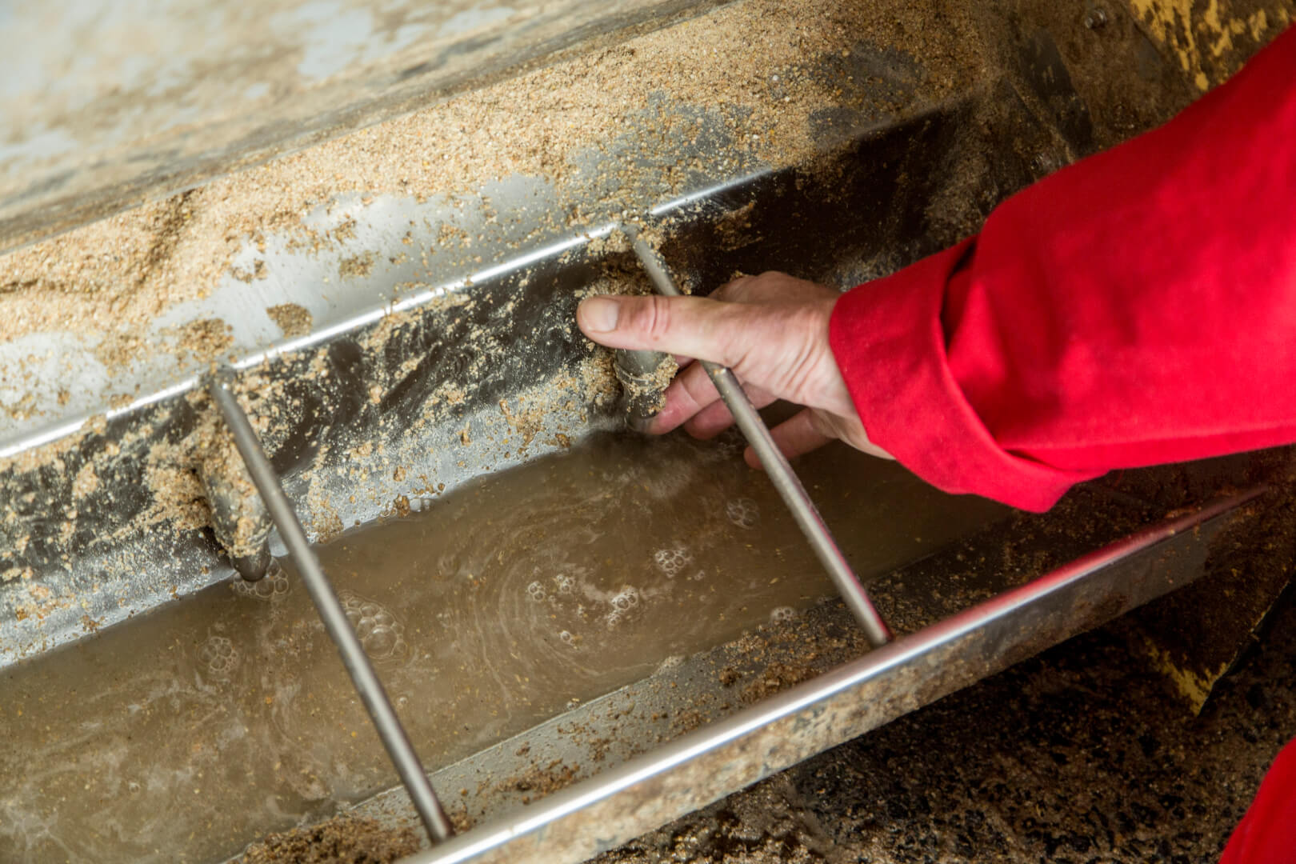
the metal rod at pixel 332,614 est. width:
1.0 cm
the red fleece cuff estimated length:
12.8 cm
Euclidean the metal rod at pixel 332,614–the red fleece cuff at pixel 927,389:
28.9 cm
